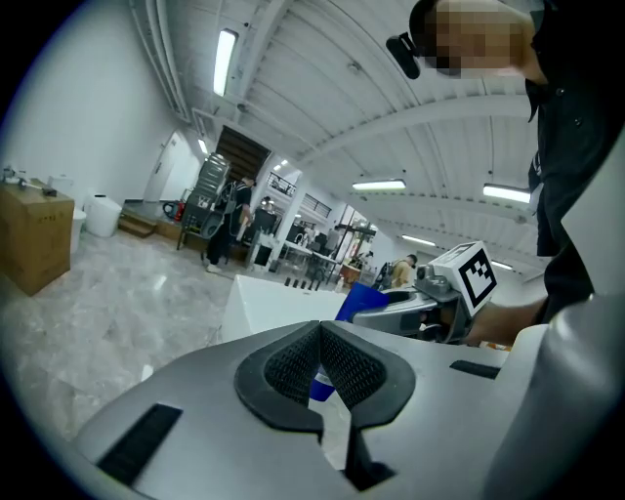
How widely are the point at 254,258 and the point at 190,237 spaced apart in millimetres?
1364

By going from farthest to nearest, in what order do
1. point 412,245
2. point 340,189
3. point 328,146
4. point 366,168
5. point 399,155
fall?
point 412,245 → point 340,189 → point 366,168 → point 328,146 → point 399,155

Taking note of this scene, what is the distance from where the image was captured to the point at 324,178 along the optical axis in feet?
12.536

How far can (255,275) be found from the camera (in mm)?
2732

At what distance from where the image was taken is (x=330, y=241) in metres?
5.118

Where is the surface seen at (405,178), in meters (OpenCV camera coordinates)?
(1.679, -1.347, 2.395)

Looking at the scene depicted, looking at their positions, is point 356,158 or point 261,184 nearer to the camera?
point 356,158

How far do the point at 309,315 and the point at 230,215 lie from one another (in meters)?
1.851

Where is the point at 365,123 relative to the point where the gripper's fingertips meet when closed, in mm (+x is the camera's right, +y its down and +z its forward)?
(678, -1826, 1543)

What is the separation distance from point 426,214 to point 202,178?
17.146 feet

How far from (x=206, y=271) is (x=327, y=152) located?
311.2 centimetres

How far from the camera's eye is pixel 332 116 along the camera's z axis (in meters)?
1.755

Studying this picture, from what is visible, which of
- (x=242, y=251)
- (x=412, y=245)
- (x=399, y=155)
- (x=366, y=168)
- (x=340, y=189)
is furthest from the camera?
(x=412, y=245)

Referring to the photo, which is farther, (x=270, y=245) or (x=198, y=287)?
(x=270, y=245)

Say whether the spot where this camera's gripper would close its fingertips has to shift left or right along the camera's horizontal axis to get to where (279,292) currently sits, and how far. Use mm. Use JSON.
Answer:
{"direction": "left", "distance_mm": 332}

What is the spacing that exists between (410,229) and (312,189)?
147.19 inches

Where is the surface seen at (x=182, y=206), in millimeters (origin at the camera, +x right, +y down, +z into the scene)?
(-2957, -940, 2516)

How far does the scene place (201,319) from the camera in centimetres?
109.9

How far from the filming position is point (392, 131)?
5.115 ft

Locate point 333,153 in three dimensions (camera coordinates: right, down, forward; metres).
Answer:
(0.336, -1.938, 2.683)

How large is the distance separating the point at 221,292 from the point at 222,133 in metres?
3.489

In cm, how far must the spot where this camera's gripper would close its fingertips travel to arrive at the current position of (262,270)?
315.6

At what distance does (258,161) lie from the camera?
345.6cm

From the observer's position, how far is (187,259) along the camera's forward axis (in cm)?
196.6

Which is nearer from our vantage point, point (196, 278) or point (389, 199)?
point (196, 278)

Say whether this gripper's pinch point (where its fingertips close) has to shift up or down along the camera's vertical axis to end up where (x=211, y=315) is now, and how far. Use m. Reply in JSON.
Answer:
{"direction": "down", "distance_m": 0.614}

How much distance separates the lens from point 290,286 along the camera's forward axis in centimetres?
148.4
